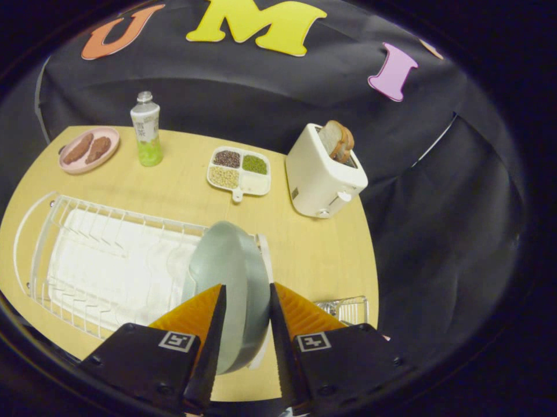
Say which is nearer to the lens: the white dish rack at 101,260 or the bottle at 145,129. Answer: The white dish rack
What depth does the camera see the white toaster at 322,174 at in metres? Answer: 0.380 meters
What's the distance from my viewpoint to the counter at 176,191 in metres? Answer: 0.383 meters
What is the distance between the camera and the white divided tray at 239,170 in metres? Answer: 0.481 meters
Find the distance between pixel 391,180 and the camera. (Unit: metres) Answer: 0.823 meters
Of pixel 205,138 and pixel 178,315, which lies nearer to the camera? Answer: Pixel 178,315
